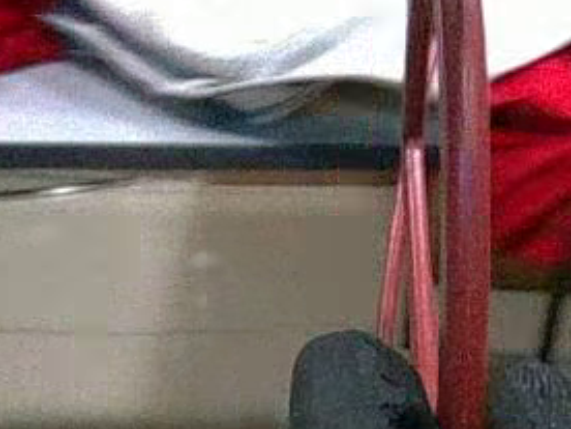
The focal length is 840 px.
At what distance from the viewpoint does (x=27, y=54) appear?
0.606 m

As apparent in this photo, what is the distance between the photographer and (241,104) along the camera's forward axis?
0.502 metres

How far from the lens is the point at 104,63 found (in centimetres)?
63.0

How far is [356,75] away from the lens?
1.488ft

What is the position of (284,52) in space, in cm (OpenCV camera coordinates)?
(0.1, -9.1, 50.0)

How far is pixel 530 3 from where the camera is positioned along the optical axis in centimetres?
60.1

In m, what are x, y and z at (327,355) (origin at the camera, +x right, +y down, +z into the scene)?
(0.004, 0.014, 0.083)

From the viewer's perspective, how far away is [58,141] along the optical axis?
1.670 feet

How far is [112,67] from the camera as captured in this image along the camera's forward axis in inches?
24.50

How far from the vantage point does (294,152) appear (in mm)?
495

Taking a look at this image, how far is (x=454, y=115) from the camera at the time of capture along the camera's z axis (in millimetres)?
82
